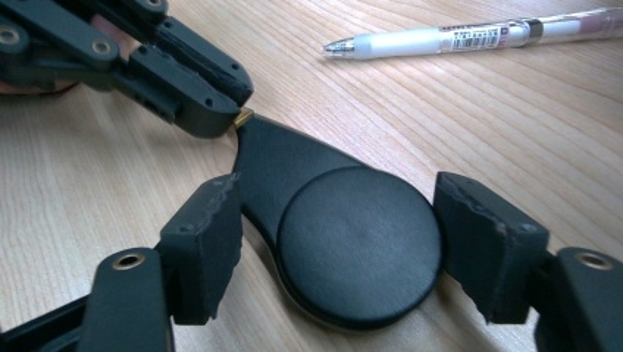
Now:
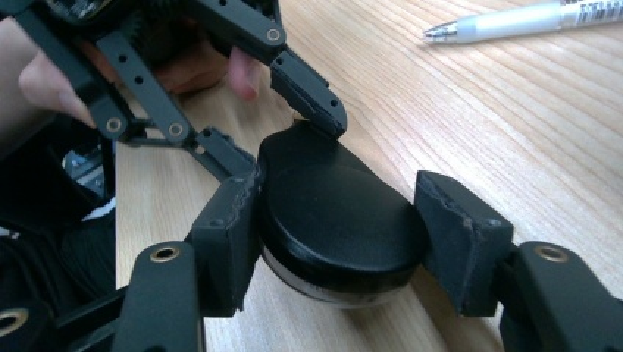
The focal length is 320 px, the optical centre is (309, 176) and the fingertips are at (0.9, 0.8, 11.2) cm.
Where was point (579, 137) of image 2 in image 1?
[465, 151]
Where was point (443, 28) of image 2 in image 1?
[341, 44]
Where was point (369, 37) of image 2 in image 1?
[268, 48]
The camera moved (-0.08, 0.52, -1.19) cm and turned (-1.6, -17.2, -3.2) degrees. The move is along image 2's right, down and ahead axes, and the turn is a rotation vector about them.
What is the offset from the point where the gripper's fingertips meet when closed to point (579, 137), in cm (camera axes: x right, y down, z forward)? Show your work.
Same point in image 1: (465, 151)
Lens distortion: small
With the camera's turn undone = (465, 151) rotated by (1.6, 17.2, 3.2) degrees = (612, 149)
Parallax in x = 612 - 579 = 33 px
Pixels from centre = 612 - 309 = 303 px
Depth = (focal length * move right - pixels from centre * move ahead) / parallax = (320 * (-0.08) - 303 * (-1.19)) / 33 = (-25.6 - (-360.57)) / 33 = 334.97 / 33 = 10.2 cm
Right of the camera = (x - centre x) * depth / focal length = (579 - 309) * 10.2 / 320 = 8.6 cm
Down from the camera = (y - centre y) * depth / focal length = (137 - 176) * 10.2 / 320 = -1.2 cm
From the fingertips = (right, down, depth) - fingertips = (8.6, -1.2, 10.2) - (0.9, 0.8, 11.2) = (7.7, -2.0, -1.0) cm
If I closed now, would that point be between the fingertips? no
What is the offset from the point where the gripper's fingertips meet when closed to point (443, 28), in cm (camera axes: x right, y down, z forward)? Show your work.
Same point in image 1: (341, 44)
Lens distortion: small, but the point shifts too little to triangulate reliably
Estimated depth: about 14.9 cm
Right of the camera = (x - centre x) * depth / focal length = (443 - 309) * 14.9 / 320 = 6.2 cm
Down from the camera = (y - centre y) * depth / focal length = (28 - 176) * 14.9 / 320 = -6.9 cm
From the fingertips = (right, down, depth) - fingertips = (6.2, -6.9, 14.9) - (0.9, 0.8, 11.2) = (5.3, -7.7, 3.7) cm
If I closed now, would that point be between the fingertips? no
